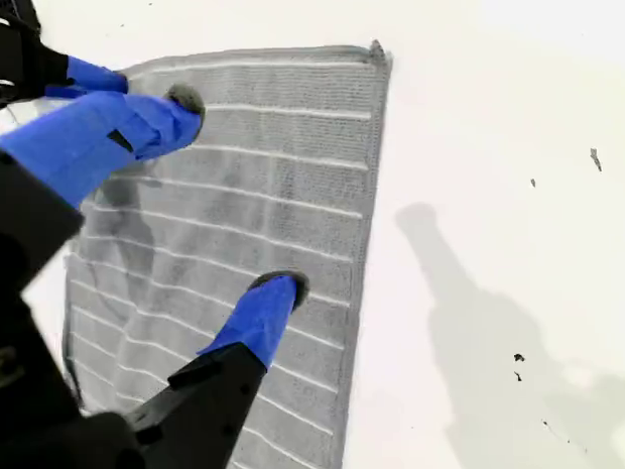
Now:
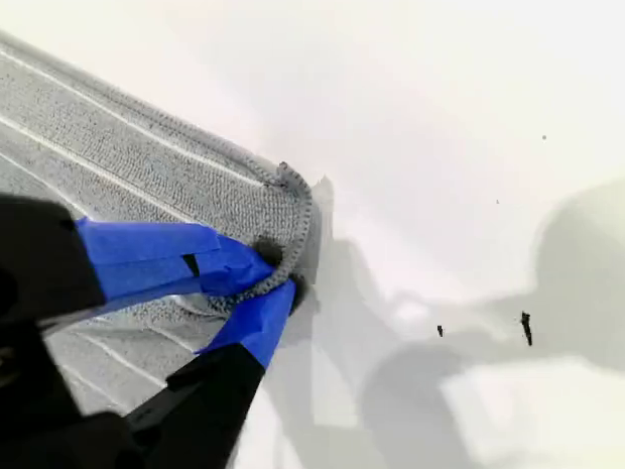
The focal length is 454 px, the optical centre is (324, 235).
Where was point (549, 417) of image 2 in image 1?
out of view
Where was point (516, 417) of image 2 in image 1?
out of view
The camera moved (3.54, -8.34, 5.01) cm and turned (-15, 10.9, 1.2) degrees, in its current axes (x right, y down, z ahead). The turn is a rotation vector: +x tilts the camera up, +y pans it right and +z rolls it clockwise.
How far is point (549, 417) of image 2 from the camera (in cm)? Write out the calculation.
Same point in image 1: out of view, so can't triangulate
Estimated depth: about 12.4 cm
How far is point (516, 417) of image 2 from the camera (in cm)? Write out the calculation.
Same point in image 1: out of view, so can't triangulate
Estimated depth: about 12.9 cm
